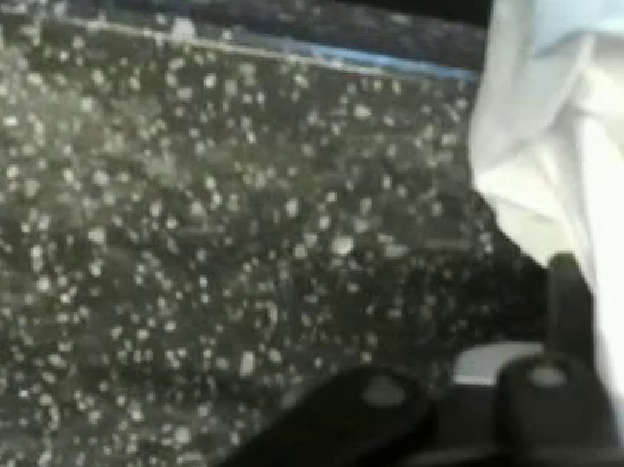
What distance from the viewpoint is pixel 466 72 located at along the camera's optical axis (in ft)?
0.562

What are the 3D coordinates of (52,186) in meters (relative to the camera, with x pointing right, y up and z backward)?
(-0.044, 0.008, -0.191)

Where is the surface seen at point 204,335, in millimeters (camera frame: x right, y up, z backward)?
(-19, -18, -197)

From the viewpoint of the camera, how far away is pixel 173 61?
0.178 meters

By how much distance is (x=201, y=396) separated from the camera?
0.202 metres

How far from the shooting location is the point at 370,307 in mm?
188

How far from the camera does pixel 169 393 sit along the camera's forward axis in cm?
20.3

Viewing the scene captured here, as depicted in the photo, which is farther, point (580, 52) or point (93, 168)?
point (93, 168)

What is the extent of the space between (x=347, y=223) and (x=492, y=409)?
0.065 meters

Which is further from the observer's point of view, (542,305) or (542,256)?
(542,305)

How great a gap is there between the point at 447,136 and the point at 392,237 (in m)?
0.020

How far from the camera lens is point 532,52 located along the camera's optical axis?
0.495 feet

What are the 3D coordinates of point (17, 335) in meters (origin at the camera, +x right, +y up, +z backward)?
(-0.053, -0.018, -0.204)

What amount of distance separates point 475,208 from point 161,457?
77 millimetres

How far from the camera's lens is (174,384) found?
0.662 feet

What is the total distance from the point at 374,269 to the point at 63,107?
58mm

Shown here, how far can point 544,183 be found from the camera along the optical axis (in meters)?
0.152

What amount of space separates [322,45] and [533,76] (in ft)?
0.129

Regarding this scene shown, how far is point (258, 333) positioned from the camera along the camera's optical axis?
0.638ft

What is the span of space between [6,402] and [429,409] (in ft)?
0.366
